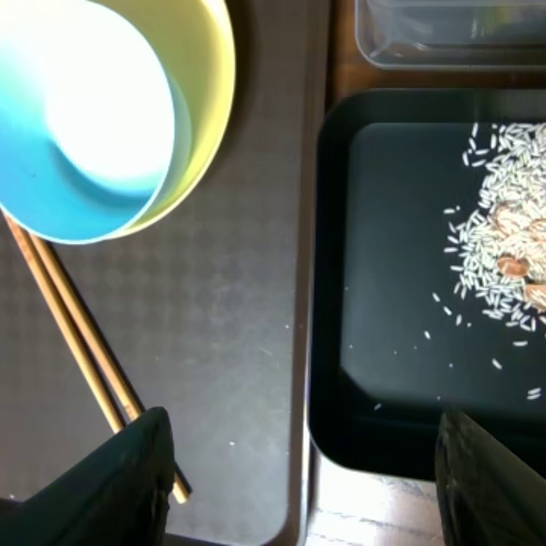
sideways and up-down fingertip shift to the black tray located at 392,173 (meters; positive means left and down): (-0.05, -0.01)
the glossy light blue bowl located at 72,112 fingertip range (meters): 0.28
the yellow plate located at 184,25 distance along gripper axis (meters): 0.23
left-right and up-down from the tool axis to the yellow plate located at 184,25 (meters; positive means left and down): (0.06, -0.08)
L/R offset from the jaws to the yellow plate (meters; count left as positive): 0.06
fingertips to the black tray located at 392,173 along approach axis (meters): 0.19
